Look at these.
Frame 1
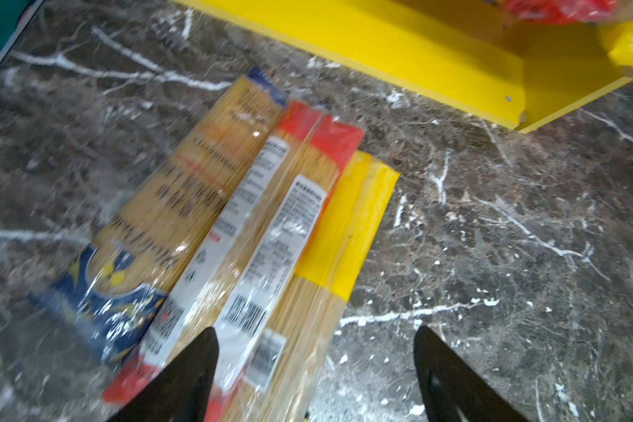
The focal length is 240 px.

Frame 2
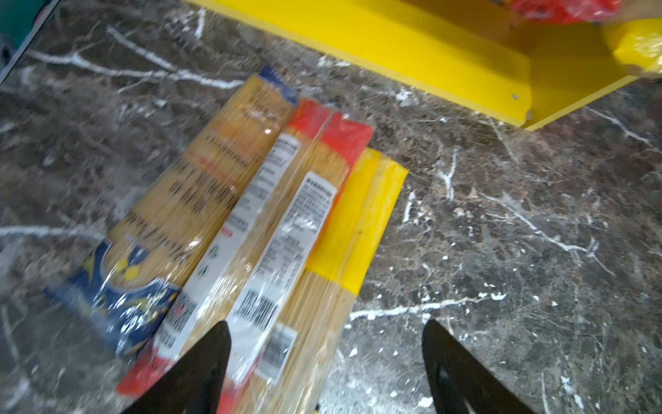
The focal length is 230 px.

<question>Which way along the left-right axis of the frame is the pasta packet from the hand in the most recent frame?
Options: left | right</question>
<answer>left</answer>
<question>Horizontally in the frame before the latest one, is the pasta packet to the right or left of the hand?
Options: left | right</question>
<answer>left</answer>
